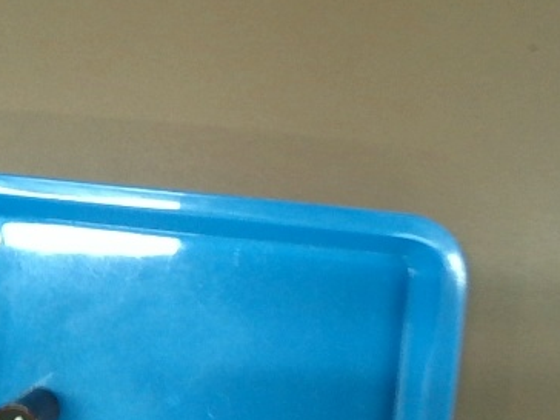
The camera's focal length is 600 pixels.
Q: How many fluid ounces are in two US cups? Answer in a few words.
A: 16 fluid ounces
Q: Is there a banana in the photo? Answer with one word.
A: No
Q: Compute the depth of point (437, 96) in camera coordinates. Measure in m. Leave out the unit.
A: 0.400
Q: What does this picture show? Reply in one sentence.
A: The corner of a shiny blue tray lies on a plain brownish surface, with a small part of a dark object visible at the bottom left edge.
